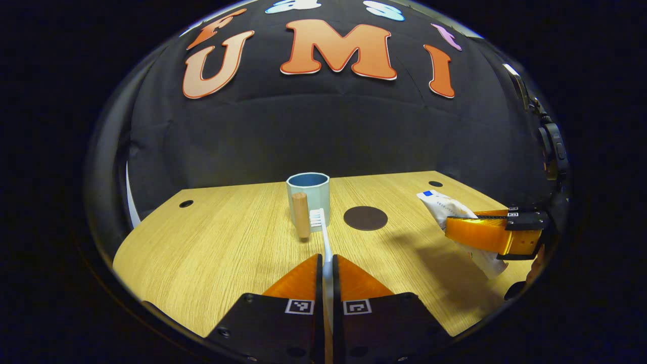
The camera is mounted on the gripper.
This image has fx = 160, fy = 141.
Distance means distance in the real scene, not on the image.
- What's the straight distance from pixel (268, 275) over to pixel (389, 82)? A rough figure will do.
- Approximately 67 cm
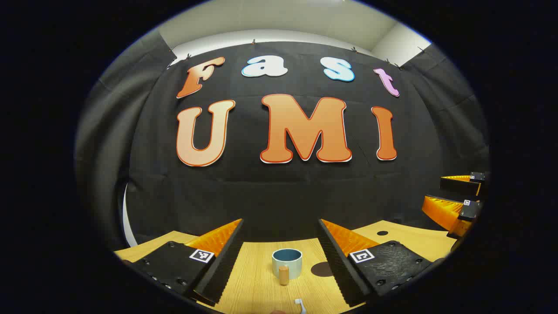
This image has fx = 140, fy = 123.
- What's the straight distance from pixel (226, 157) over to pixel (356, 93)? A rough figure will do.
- Approximately 72 cm
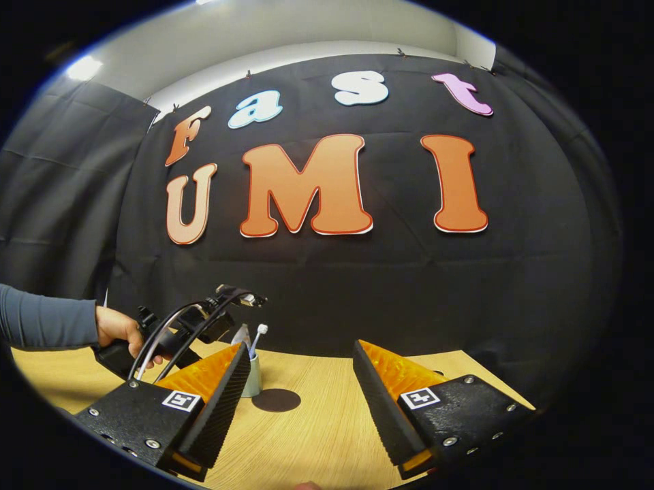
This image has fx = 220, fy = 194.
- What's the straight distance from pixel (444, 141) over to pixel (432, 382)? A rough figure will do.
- Approximately 59 cm
